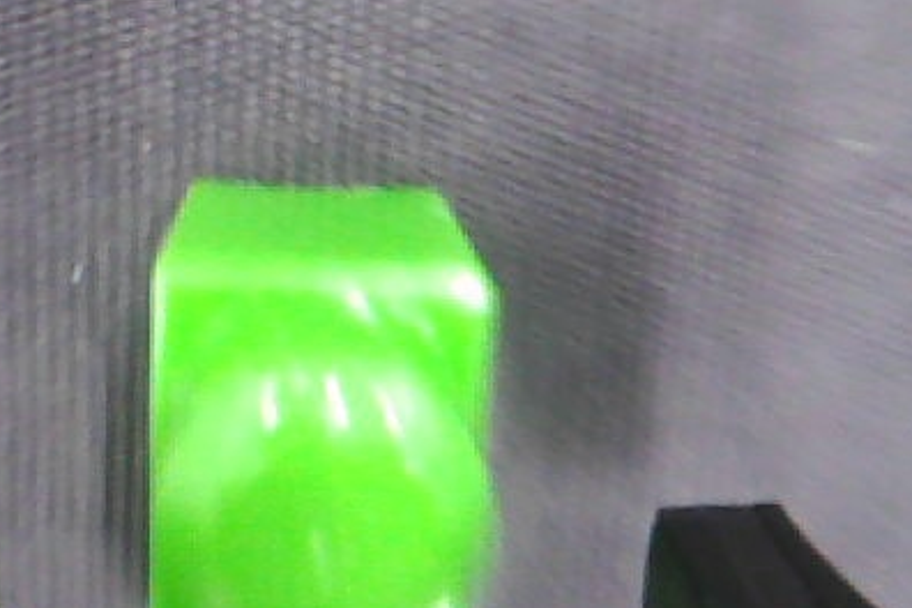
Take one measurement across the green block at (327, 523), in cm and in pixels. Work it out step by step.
True span ≈ 3.1 cm
Edges: (153, 521), (493, 525)
Span in the image = √((493 - 153)² + (525 - 521)²) = 340 px
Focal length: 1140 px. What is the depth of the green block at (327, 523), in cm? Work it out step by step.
Depth = focal length × true span / span in the image = 1140 × 3.1 / 340 = 10.4 cm
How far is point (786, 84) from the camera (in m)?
0.13
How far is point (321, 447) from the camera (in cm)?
10.0
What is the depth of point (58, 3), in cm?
12.6
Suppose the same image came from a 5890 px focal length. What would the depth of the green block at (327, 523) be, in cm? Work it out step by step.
Depth = focal length × true span / span in the image = 5890 × 3.1 / 340 = 53.7 cm
